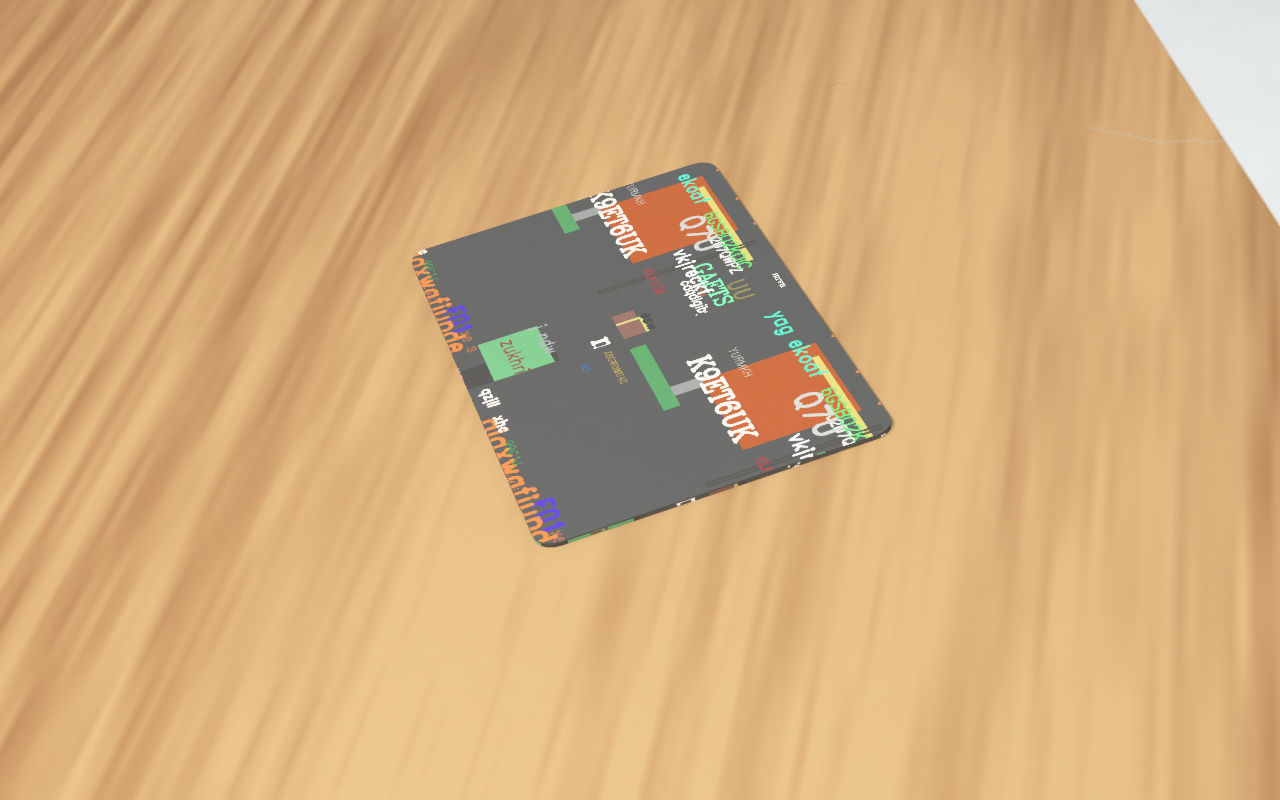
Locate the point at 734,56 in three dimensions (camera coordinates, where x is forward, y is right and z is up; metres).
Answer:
(0.447, 0.017, 0.063)

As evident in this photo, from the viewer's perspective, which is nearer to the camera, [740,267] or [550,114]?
[740,267]

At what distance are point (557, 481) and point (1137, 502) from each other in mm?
82

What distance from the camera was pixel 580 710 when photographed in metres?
0.315

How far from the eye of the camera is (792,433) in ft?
1.156

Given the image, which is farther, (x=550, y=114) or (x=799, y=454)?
(x=550, y=114)

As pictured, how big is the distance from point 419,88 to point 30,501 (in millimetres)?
124

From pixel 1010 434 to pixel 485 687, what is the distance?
83mm

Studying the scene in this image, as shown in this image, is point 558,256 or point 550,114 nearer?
point 558,256

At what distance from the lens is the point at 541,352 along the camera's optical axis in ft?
1.248

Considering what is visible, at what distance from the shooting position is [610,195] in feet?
1.359

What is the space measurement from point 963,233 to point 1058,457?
60mm

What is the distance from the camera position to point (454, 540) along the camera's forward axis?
348 millimetres

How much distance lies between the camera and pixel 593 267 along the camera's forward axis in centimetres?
39.7

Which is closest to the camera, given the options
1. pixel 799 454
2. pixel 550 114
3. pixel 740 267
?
pixel 799 454

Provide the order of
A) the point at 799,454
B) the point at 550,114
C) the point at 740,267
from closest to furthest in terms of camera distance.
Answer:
the point at 799,454, the point at 740,267, the point at 550,114

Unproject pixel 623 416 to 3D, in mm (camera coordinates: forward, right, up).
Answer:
(363, -2, -2)

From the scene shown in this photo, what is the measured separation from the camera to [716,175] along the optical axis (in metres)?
0.413

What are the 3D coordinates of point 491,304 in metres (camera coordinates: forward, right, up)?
(0.394, -0.024, 0.015)

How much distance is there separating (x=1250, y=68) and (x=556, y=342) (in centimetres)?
12.7

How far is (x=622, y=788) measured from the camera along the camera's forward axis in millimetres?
303

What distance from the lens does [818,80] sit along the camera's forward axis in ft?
1.426
